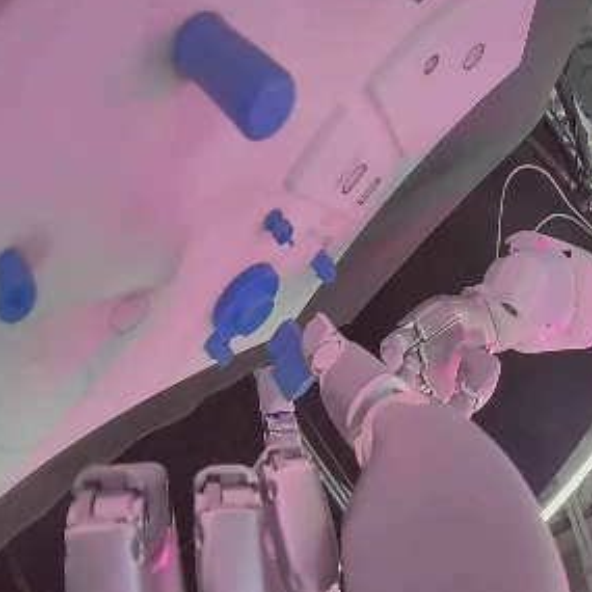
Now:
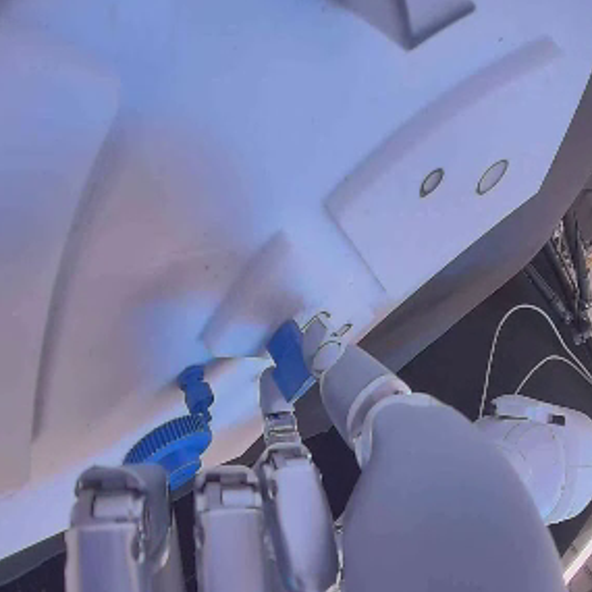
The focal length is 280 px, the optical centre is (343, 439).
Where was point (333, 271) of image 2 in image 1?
[369, 132]
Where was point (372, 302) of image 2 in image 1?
[395, 162]
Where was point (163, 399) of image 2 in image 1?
[251, 238]
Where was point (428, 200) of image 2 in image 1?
[430, 76]
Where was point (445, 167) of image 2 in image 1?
[439, 53]
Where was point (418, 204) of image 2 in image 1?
[424, 79]
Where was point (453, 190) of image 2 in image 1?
[446, 68]
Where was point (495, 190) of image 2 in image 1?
[478, 66]
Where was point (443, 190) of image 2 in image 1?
[439, 69]
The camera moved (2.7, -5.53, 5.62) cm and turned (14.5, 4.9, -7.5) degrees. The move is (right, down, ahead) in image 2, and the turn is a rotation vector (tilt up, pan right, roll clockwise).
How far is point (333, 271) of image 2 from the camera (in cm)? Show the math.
In image 1: (369, 132)
Lens distortion: too large to triangulate
Estimated depth ~ 12.6 cm
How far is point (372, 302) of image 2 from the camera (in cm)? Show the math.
In image 1: (395, 162)
Lens distortion: too large to triangulate
Estimated depth ~ 18.8 cm
